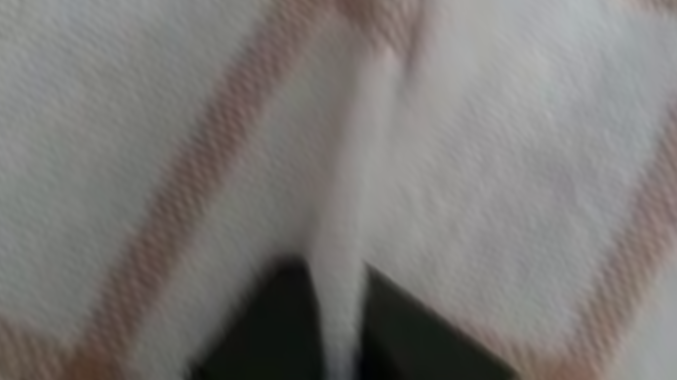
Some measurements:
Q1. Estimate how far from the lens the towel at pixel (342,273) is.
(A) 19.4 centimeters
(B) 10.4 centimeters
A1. B

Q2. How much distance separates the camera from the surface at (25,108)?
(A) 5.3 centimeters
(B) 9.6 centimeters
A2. B

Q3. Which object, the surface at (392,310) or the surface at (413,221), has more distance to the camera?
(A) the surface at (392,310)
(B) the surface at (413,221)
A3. B

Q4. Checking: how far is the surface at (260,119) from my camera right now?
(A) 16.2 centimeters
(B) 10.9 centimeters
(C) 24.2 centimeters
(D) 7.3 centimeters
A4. B

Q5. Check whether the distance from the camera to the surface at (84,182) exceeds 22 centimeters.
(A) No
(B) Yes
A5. A

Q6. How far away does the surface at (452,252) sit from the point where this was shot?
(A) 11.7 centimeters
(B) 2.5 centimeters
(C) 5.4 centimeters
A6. A

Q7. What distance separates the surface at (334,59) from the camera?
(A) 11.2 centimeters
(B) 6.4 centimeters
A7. A

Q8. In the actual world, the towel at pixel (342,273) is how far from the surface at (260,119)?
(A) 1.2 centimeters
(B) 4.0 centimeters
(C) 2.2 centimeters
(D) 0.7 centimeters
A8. C

